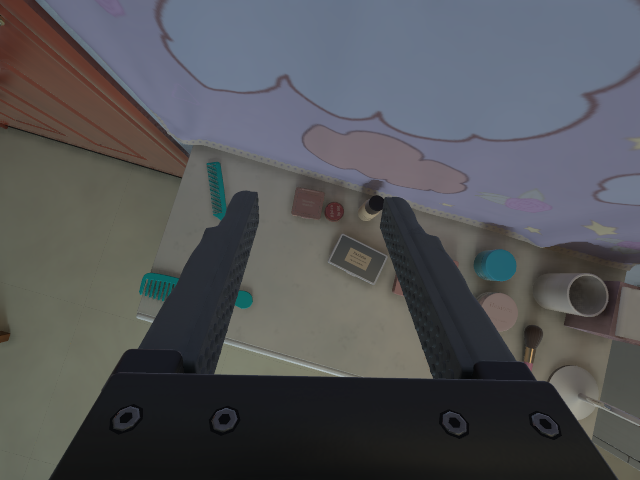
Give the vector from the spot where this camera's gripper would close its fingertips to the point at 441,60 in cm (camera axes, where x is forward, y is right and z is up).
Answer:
(9.4, 9.2, 12.2)

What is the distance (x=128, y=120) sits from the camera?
0.749m

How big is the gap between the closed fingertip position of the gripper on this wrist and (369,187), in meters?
0.527

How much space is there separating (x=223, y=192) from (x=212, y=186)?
0.081 feet

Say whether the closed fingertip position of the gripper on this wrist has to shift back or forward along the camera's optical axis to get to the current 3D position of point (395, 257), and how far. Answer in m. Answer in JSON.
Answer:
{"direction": "back", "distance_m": 0.030}

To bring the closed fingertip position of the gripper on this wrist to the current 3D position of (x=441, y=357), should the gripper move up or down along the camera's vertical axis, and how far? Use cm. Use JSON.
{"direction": "down", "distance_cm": 4.6}

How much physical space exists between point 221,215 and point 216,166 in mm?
98

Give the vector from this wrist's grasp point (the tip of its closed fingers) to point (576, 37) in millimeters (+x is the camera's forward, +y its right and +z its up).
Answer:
(40, 155, 108)

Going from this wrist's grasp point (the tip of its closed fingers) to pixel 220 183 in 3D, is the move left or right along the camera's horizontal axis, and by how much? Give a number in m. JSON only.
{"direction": "left", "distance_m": 0.196}

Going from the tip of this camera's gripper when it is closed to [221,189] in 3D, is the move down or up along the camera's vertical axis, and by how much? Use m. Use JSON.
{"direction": "up", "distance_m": 0.085}

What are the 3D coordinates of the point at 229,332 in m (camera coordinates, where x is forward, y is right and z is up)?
(0.656, -0.173, -0.177)

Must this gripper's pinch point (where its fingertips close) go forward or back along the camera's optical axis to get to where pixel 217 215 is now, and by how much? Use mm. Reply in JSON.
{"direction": "forward", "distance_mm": 502}

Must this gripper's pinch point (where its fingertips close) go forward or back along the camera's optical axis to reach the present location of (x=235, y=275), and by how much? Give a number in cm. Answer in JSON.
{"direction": "back", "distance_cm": 5.4}

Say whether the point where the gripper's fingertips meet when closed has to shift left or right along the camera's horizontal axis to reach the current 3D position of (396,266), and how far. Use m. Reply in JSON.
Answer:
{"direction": "right", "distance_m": 0.030}

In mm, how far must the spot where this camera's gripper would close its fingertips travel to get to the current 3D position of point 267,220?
520

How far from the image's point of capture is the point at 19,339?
1.347 meters

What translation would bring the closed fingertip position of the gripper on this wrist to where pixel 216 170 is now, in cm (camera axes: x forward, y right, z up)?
(50.9, -20.5, 12.3)

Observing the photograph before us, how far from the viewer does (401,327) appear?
672 mm

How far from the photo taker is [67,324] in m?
1.360
